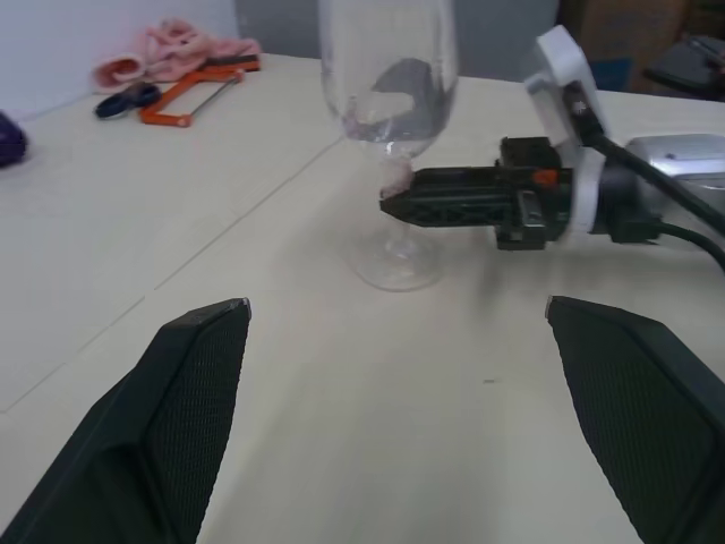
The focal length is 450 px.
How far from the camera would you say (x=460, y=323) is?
0.877 feet

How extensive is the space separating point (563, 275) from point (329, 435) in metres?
0.18

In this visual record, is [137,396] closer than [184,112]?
Yes

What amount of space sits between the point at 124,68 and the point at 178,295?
495mm

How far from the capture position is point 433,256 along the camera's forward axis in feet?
1.04

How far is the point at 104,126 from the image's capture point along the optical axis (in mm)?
532

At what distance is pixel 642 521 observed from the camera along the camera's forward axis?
0.07 m

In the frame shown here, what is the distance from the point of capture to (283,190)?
0.40 meters

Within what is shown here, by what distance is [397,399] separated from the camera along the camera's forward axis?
0.751 feet

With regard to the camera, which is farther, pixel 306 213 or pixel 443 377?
pixel 306 213

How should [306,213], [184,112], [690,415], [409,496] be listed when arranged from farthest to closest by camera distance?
[184,112] > [306,213] > [409,496] > [690,415]

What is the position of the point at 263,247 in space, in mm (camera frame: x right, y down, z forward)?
(-74, -19, 334)

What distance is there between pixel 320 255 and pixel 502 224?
0.13 meters

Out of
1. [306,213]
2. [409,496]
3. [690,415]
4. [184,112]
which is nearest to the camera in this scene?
[690,415]

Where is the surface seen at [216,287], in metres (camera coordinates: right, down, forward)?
(-0.098, 0.010, 0.300)

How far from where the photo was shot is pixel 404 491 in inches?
7.56

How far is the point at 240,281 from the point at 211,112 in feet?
1.13

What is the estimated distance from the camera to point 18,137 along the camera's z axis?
44.6cm

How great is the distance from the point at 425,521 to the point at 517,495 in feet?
0.13

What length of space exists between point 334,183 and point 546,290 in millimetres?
211

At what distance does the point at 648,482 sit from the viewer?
0.07 metres

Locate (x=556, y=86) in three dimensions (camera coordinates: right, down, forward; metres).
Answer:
(0.092, -0.089, 0.211)

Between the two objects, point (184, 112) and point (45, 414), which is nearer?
point (45, 414)
